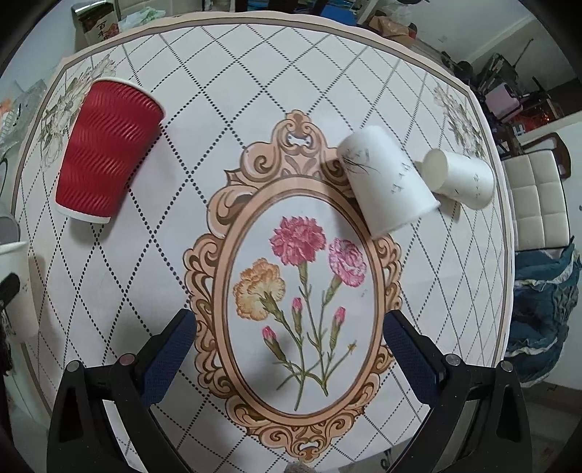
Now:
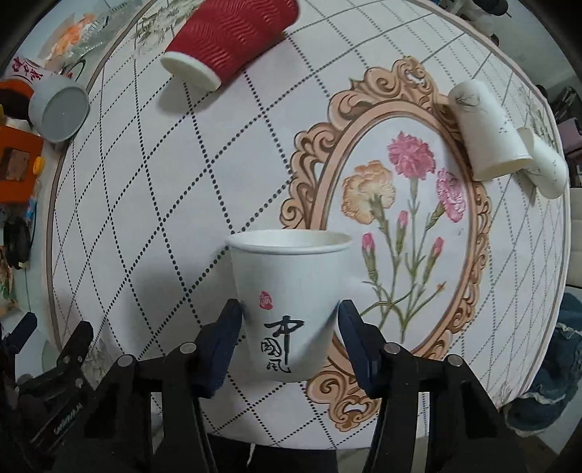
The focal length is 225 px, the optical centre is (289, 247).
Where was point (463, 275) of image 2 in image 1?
[376, 328]
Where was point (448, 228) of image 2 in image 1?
[348, 295]
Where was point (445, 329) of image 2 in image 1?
[369, 373]
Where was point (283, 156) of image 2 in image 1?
[177, 279]
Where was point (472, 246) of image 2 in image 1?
[380, 300]
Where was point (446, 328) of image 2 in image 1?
[370, 372]
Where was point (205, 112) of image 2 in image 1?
[108, 241]
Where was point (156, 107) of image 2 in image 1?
[70, 235]
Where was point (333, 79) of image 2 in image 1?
[208, 178]
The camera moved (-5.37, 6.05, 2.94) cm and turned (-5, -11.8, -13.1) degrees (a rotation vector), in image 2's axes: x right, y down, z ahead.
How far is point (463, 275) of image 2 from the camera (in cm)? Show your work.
Match in image 1: (376, 328)
Lens distortion: too large to triangulate
Depth ≈ 16.3 cm
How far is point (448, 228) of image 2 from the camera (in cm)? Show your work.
Match in image 1: (348, 295)
Lens distortion: too large to triangulate
Depth ≈ 16.0 cm
